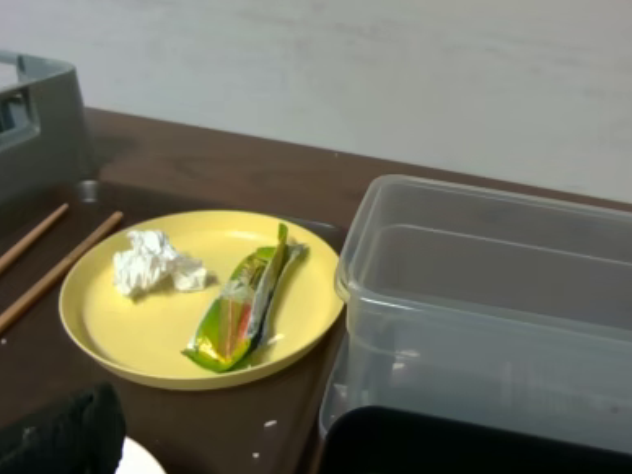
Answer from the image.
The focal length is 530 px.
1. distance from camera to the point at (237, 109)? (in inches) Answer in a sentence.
From where the picture was taken, the point at (237, 109) is about 25.2 inches away.
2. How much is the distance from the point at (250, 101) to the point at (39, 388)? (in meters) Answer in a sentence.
Measured point to point, the point at (250, 101) and the point at (39, 388) are 0.409 meters apart.
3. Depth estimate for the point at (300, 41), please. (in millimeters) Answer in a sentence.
Seen from the camera, the point at (300, 41) lies at a depth of 579 millimeters.
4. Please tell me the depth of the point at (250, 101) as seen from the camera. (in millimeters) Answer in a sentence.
Relative to the camera, the point at (250, 101) sits at a depth of 631 millimeters.
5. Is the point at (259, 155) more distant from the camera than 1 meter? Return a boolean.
false
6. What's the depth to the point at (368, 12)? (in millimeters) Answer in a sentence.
From the lens, the point at (368, 12) is about 542 millimeters away.
